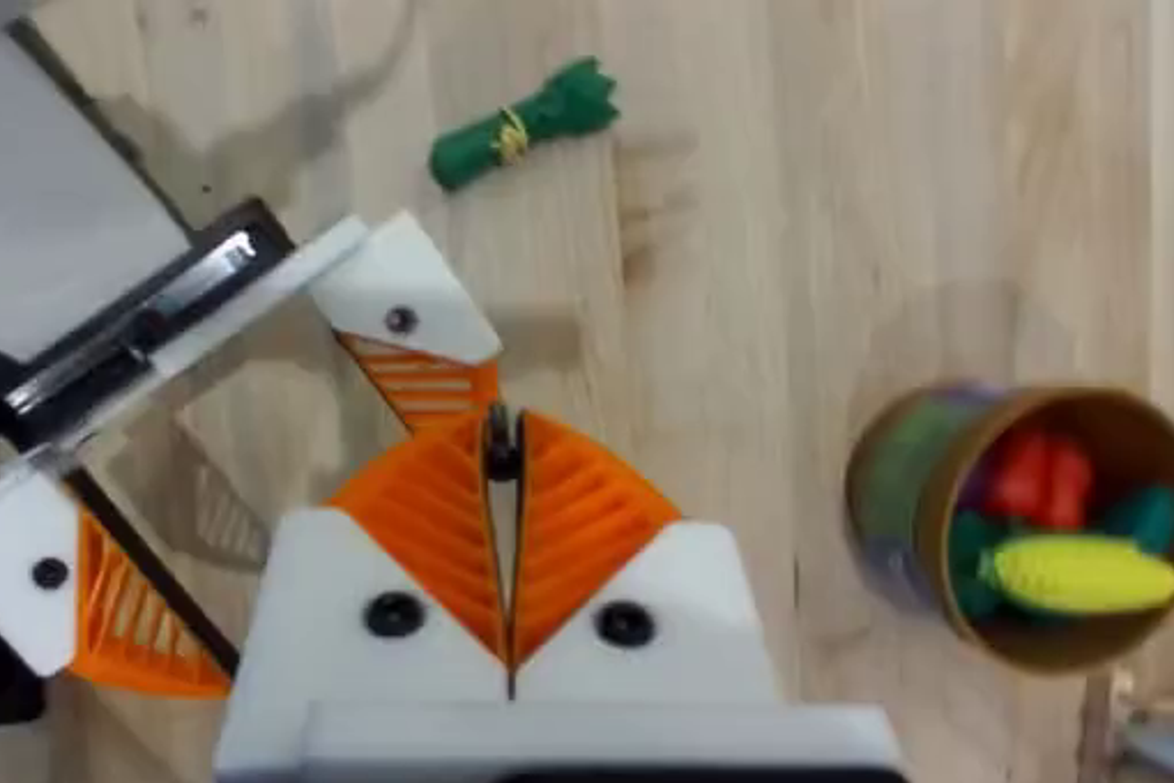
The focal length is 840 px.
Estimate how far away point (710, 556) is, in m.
0.15
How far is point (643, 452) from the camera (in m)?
0.46
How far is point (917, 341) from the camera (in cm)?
47.8
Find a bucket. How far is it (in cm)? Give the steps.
Location: (931, 436)
Endpoints: (1021, 666), (1026, 387)
Apparent span = √((1026 − 1021)² + (666 − 387)²) = 279 px
Actual span ≈ 13.7 cm
Distance from the camera = focal length × actual span / apparent span = 840 × 13.7 / 279 = 41.2 cm
